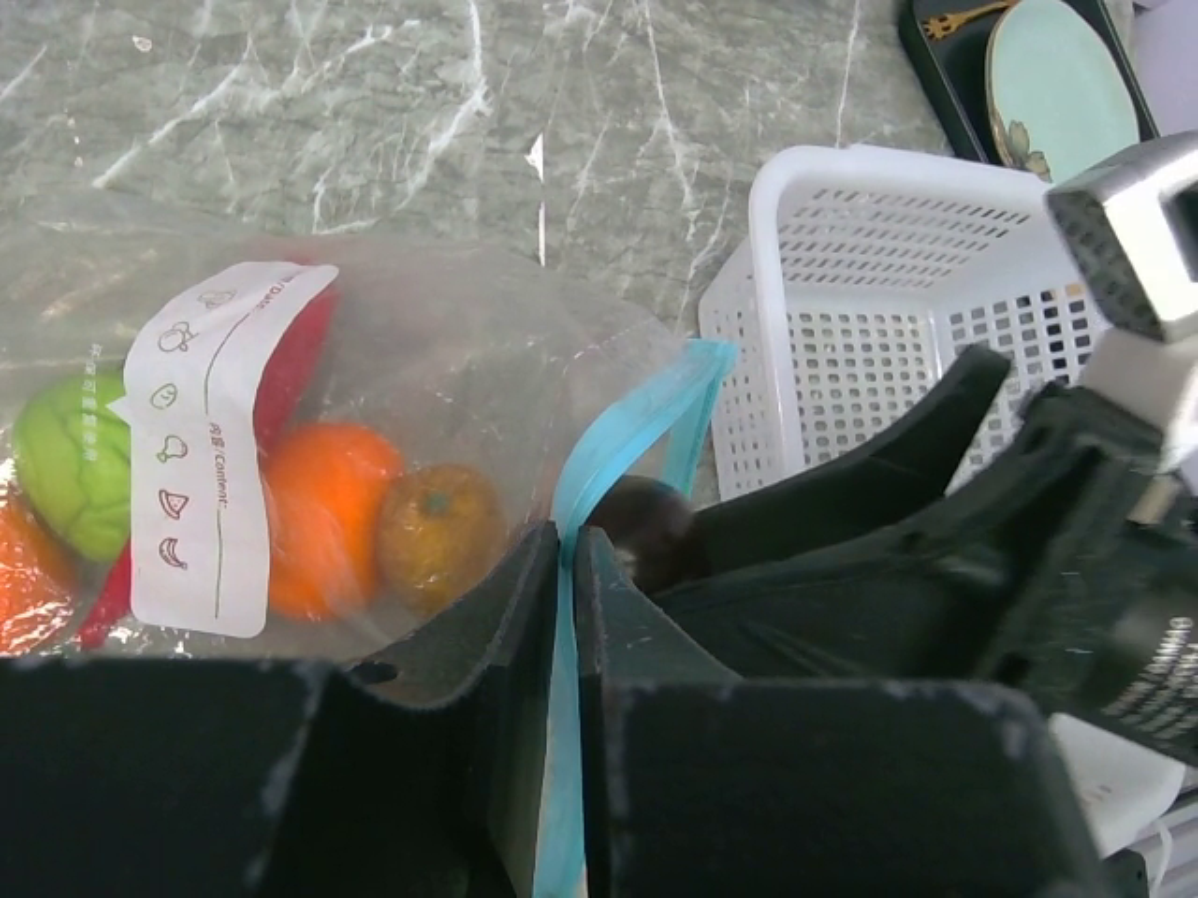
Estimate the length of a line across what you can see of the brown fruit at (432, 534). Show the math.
Actual size ~ 5.1 cm
Opposite edges: (382, 584), (487, 480)
Size in the image = sqrt((487 - 382)**2 + (584 - 480)**2) = 148 px
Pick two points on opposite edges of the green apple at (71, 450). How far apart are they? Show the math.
Actual size ~ 5.7 cm
Opposite edges: (65, 381), (81, 556)
Size in the image = sqrt((81 - 65)**2 + (556 - 381)**2) = 176 px
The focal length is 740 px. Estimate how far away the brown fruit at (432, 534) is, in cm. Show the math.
Depth = focal length * actual size / size in the image = 740 * 5.1 / 148 = 25.5 cm
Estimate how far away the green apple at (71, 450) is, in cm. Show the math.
Depth = focal length * actual size / size in the image = 740 * 5.7 / 176 = 24.0 cm
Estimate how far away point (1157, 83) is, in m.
0.685
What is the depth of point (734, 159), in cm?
43.9
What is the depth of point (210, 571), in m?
0.216
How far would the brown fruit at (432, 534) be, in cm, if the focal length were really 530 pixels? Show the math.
Depth = focal length * actual size / size in the image = 530 * 5.1 / 148 = 18.3 cm
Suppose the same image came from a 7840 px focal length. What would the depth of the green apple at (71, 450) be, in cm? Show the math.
Depth = focal length * actual size / size in the image = 7840 * 5.7 / 176 = 253.9 cm
